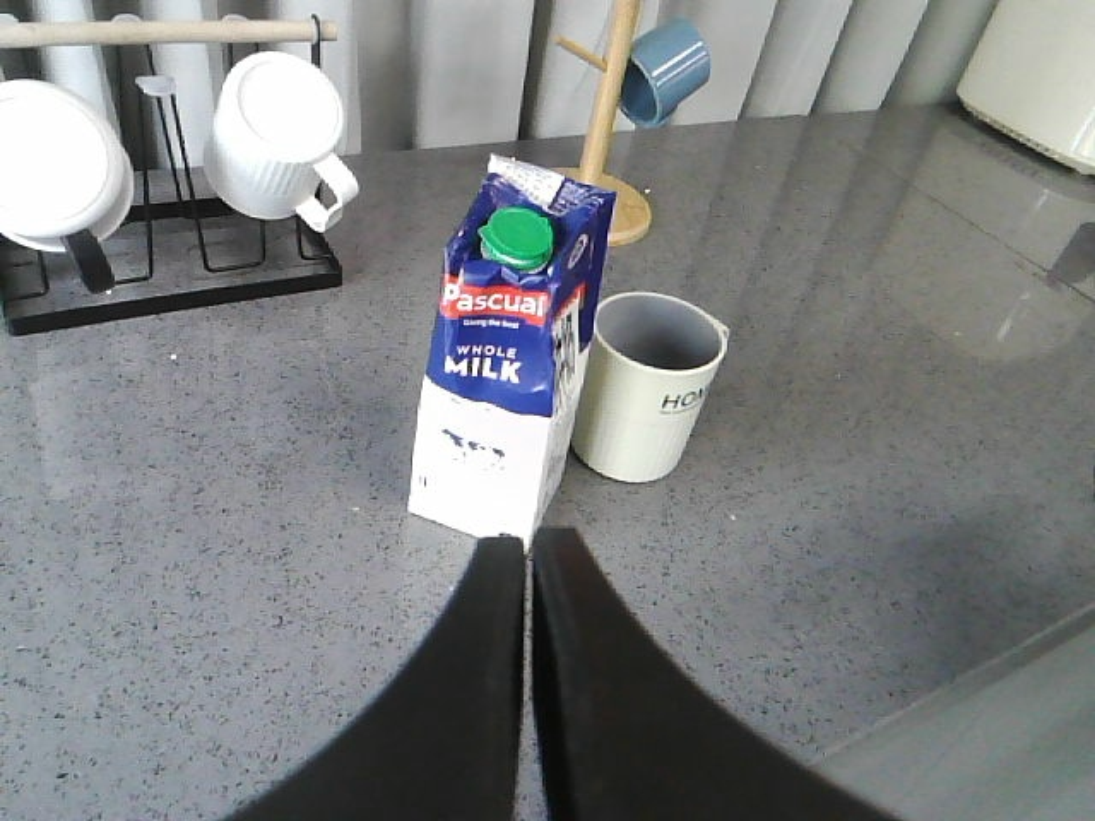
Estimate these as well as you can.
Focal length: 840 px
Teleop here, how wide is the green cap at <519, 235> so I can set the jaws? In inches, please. Roughly 1.2 in.
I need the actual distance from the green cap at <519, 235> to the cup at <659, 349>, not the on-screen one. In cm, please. That's roughly 19.4 cm.
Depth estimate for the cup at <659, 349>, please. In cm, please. I'd say 54.9 cm.
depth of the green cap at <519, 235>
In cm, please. It's about 38.1 cm away.
